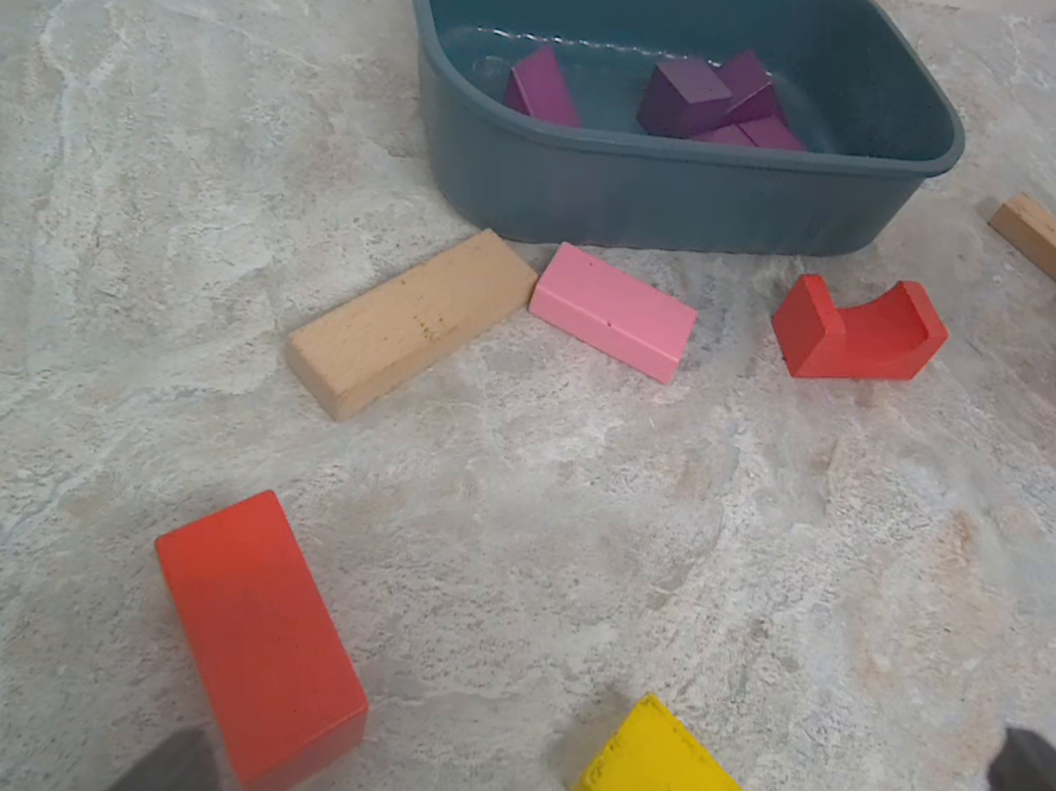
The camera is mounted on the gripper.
In real life, the red wooden block at (256, 625) is about 7 cm long.
Looking through the camera, the red wooden block at (256, 625) is about 20 cm away.
